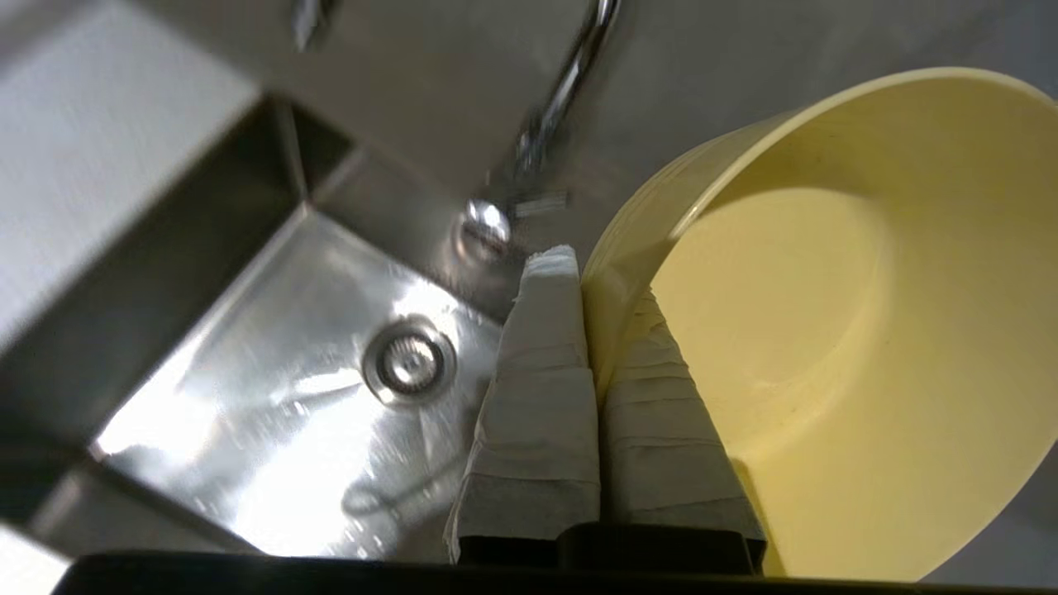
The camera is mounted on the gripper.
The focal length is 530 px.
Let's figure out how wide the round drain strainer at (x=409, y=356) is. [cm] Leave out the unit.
11.7

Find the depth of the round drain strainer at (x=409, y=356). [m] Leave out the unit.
0.703

